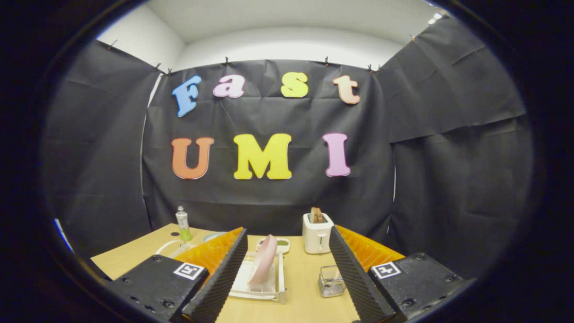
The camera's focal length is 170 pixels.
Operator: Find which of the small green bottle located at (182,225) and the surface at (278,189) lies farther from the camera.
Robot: the surface at (278,189)
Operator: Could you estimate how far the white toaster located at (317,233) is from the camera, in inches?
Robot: 24.5 in
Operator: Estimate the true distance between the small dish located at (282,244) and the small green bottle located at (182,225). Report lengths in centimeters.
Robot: 50.3 cm
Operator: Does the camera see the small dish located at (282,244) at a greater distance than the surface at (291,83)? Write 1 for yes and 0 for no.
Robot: 0
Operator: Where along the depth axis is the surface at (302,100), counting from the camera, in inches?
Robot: 41.3 in
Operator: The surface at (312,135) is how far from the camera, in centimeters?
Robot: 102.3 cm
